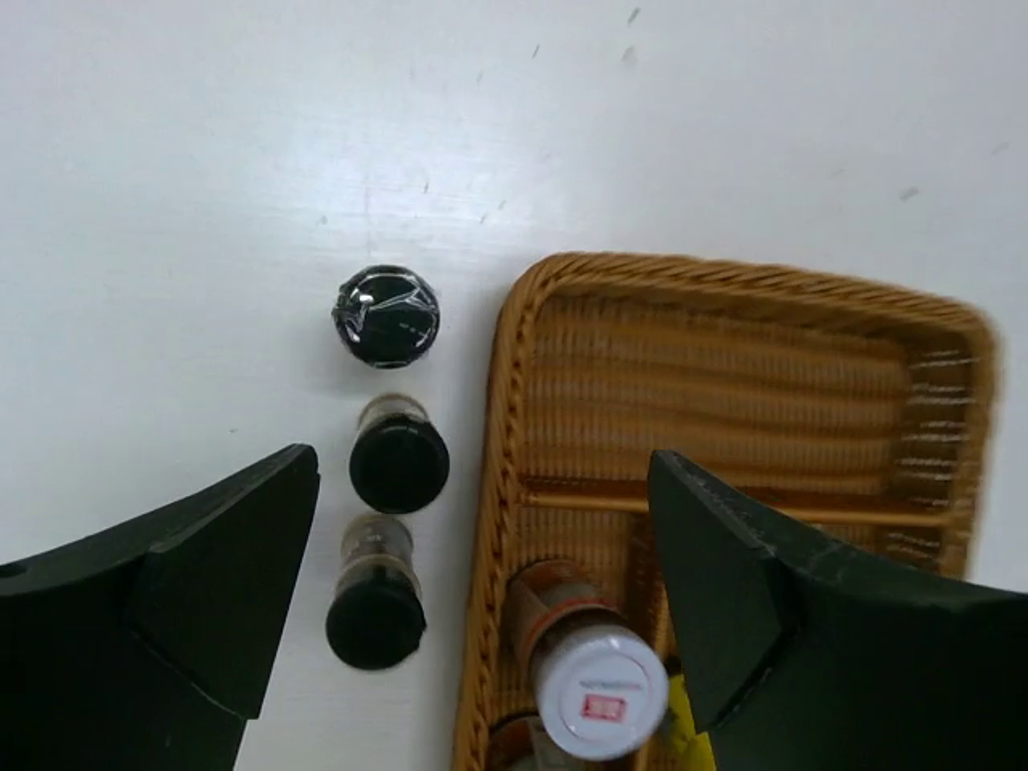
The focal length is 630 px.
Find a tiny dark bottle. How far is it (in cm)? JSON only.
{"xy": [387, 309], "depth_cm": 24.7}
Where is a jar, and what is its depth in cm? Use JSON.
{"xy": [402, 456], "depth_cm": 25.5}
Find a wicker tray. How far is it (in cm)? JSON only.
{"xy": [832, 394], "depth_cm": 40.0}
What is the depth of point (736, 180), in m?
0.380
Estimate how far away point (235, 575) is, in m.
0.105
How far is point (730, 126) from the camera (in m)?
0.376
